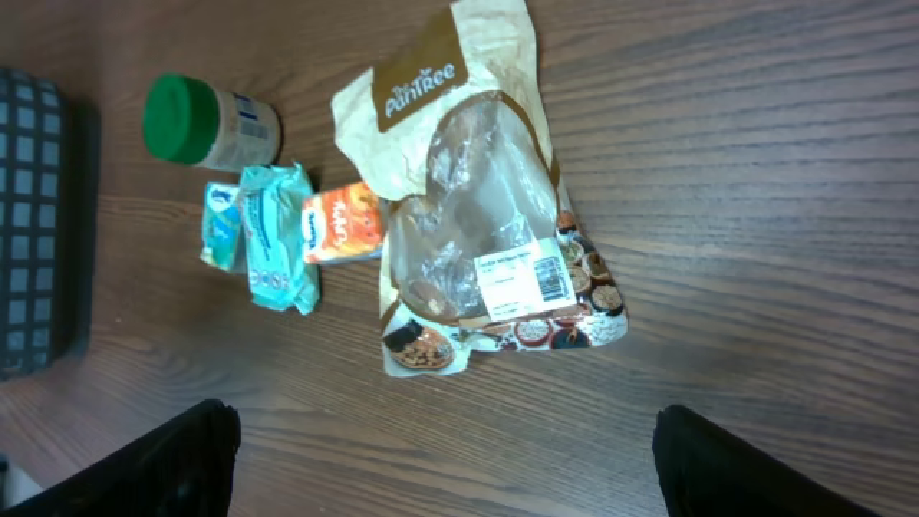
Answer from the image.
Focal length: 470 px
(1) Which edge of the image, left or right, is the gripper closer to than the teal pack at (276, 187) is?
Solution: Right.
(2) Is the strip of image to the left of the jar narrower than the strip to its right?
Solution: Yes.
